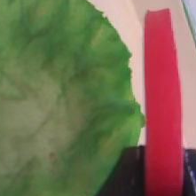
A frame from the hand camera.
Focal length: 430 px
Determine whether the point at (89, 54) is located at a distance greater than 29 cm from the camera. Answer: no
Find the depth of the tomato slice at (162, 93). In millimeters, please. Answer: The depth is 97 mm.
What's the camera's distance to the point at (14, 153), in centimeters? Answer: Roughly 16.1 cm from the viewpoint.
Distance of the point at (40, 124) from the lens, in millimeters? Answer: Somewhere near 166 mm.
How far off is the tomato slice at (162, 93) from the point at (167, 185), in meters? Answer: Close to 0.020 m.
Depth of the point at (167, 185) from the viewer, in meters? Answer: About 0.092 m.
